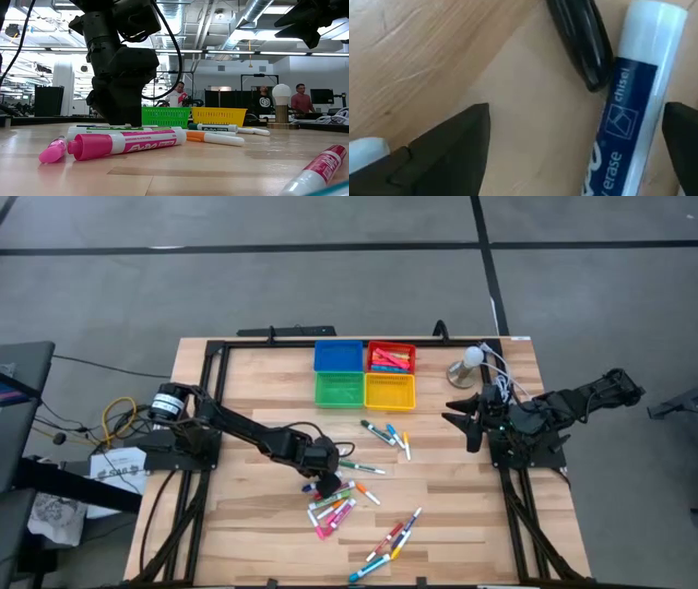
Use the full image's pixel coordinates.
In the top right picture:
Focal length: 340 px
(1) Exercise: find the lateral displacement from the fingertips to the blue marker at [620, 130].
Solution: Right by 1.1 cm.
